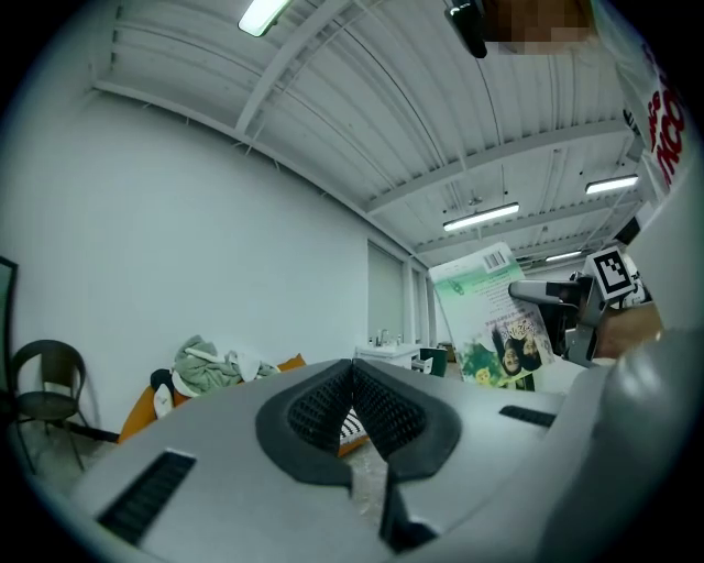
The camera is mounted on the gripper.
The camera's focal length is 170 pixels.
### From the camera, how far is the book in m? If something is missing from the image, reply 'n/a'.
approximately 0.21 m

### Find the distance between the surface at (234, 275) and the camera. Report lengths in m.
approximately 1.23 m

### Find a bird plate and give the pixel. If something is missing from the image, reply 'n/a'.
n/a

### Which one is closer to the lens, the surface at (264, 176) or the surface at (497, 223), in this image?
the surface at (264, 176)

